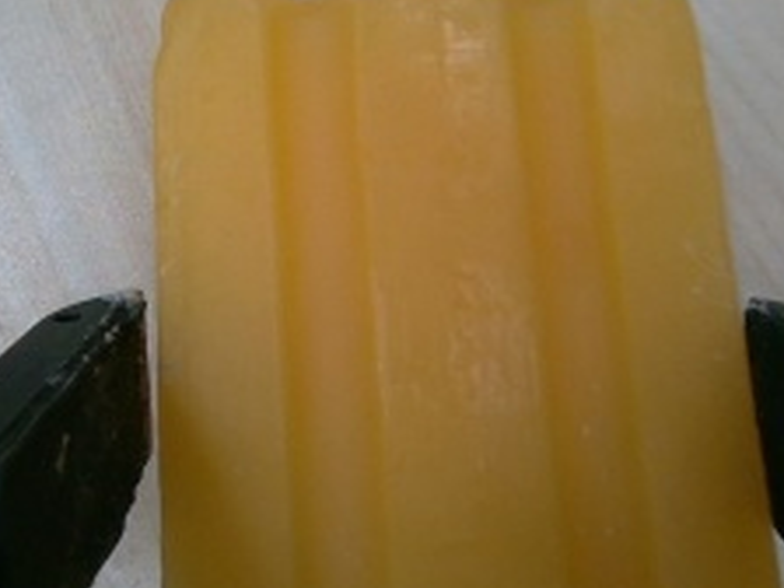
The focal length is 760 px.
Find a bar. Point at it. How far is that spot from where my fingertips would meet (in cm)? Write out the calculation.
Where the fingertips would meet: at (422, 334), depth ≈ 11.2 cm
Bar: at (446, 316), depth ≈ 7.9 cm
Ahead = object depth - fingertip depth = 7.9 - 11.2 = -3.3 cm
Right of the fingertips ≈ 0.0 cm
Down from the fingertips ≈ -0.4 cm
Total distance = √(ahead² + right² + down²) = √((-3.3)² + 0.0² + (-0.4)²) = 3.3 cm
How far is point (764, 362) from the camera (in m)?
0.09
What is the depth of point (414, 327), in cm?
7.9
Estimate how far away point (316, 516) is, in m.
0.08
